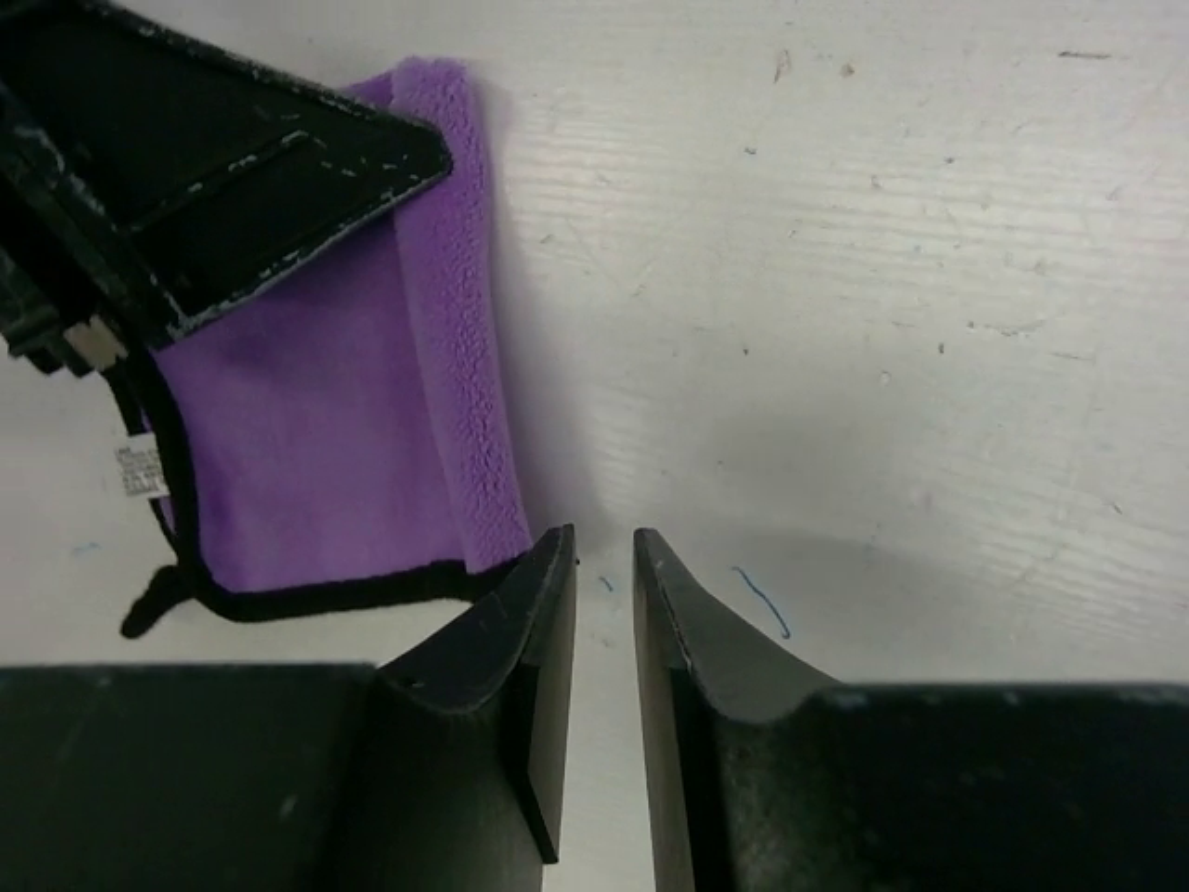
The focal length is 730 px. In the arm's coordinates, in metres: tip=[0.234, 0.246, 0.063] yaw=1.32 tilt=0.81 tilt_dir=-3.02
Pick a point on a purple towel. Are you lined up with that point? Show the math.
Purple towel: pixel (340, 404)
Going straight down, the gripper lands at: (678, 496)
Offset right in the picture ≈ -0.096 m
Offset up in the picture ≈ 0.025 m
Picture right, in the arm's axes = (cos(yaw), sin(yaw)) = (cos(1.32), sin(1.32)) = (0.248, 0.969)
Picture up, in the arm's axes = (-sin(yaw), cos(yaw)) = (-0.969, 0.248)
Move = offset right · picture right + offset up · picture up = -0.096 · (0.248, 0.969) + 0.025 · (-0.969, 0.248) = (-0.048, -0.087) m
Goal = tip + move = (0.234, 0.246) + (-0.048, -0.087) = (0.186, 0.159) m
Distance to move = √((-0.048)² + (-0.087)²) = 0.099 m
Lined up (within 0.02 m)? 0.099 ≥ 0.02, so no
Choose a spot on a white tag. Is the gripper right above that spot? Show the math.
White tag: pixel (138, 459)
Going straight down, the gripper lands at: (678, 496)
Offset right in the picture ≈ -0.174 m
Offset up in the picture ≈ 0.005 m
Picture right, in the arm's axes = (cos(yaw), sin(yaw)) = (cos(1.32), sin(1.32)) = (0.248, 0.969)
Picture up, in the arm's axes = (-sin(yaw), cos(yaw)) = (-0.969, 0.248)
Move = offset right · picture right + offset up · picture up = -0.174 · (0.248, 0.969) + 0.005 · (-0.969, 0.248) = (-0.048, -0.167) m
Goal = tip + move = (0.234, 0.246) + (-0.048, -0.167) = (0.186, 0.079) m
Distance to move = √((-0.048)² + (-0.167)²) = 0.174 m
Lined up (within 0.02 m)? 0.174 ≥ 0.02, so no
